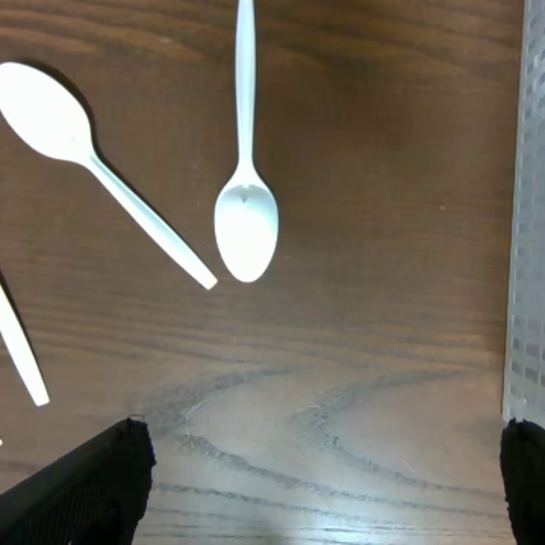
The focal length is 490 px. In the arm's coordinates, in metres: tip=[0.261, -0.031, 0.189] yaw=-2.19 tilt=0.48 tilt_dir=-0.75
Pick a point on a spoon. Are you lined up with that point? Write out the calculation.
Spoon: pixel (43, 112)
Spot straight below the gripper: (296, 336)
Gap right in the image ≈ -0.148 m
Gap up in the image ≈ 0.129 m
Image right, in the arm's axes = (cos(yaw), sin(yaw)) = (cos(-2.19), sin(-2.19)) = (-0.580, -0.814)
Image up, in the arm's axes = (-sin(yaw), cos(yaw)) = (0.814, -0.580)
Move = gap right × image right + gap up × image up = -0.148 × (-0.580, -0.814) + 0.129 × (0.814, -0.580) = (0.191, 0.046) m
Target = tip + move = (0.261, -0.031) + (0.191, 0.046) = (0.452, 0.015) m
Distance to move = √(0.191² + 0.046²) = 0.196 m
Lined up (within 0.02 m)? 0.196 ≥ 0.02, so no
